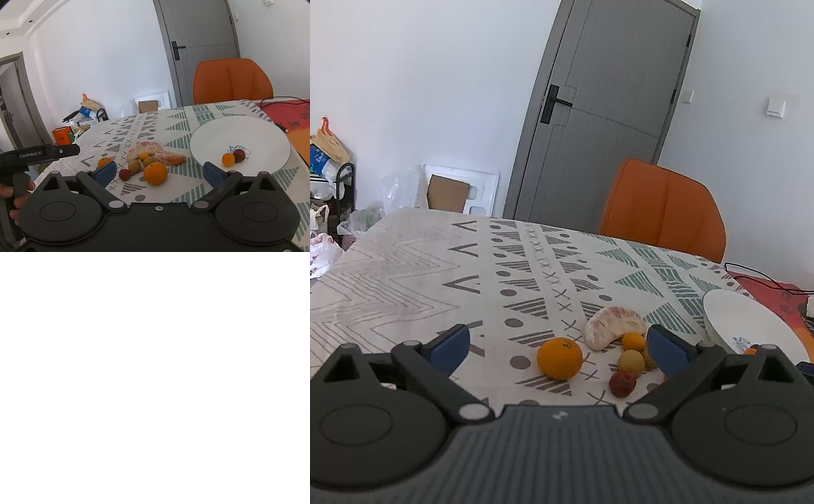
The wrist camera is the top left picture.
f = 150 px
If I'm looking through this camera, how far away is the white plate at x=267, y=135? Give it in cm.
The white plate at x=267, y=135 is at a depth of 24.8 cm.
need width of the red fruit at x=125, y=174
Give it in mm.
The red fruit at x=125, y=174 measures 25 mm across.
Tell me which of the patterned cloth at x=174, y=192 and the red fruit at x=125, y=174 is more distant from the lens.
In this photo, of the patterned cloth at x=174, y=192 and the red fruit at x=125, y=174, the more distant one is the red fruit.
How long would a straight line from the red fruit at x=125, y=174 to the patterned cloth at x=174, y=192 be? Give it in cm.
A straight line from the red fruit at x=125, y=174 to the patterned cloth at x=174, y=192 would be 10.4 cm long.
